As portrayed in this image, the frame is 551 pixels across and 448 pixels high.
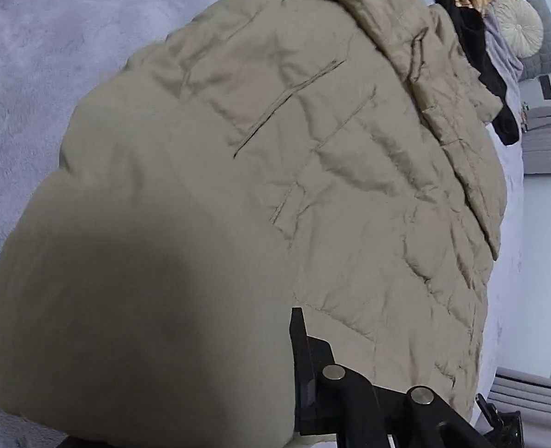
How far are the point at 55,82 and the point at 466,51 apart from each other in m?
0.761

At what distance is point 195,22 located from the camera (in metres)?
0.118

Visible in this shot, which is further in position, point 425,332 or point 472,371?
point 472,371

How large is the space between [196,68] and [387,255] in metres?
0.165

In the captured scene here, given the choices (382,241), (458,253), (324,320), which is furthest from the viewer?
(458,253)

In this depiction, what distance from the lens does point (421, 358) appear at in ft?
0.670

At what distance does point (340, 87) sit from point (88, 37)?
0.514 feet

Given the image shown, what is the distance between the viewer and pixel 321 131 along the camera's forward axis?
0.523 feet

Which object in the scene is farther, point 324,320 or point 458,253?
point 458,253

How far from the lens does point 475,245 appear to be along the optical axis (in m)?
0.341

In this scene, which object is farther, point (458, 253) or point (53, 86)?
point (458, 253)

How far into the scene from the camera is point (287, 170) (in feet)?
0.481

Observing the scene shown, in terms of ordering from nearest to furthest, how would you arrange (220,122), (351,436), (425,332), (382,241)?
(351,436) < (220,122) < (382,241) < (425,332)

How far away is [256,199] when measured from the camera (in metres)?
0.120

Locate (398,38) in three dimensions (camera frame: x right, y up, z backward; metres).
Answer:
(0.122, 0.187, -0.222)

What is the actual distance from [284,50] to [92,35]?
0.358ft

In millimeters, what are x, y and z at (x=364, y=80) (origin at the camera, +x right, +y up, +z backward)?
(69, 112, -195)

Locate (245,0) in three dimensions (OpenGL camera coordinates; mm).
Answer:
(-18, 135, -133)

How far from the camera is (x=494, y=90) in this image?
0.574 metres

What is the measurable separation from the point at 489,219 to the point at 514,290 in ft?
2.082

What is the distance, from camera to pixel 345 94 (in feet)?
0.571

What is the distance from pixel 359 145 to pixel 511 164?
3.035 feet

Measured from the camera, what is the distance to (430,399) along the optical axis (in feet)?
0.191
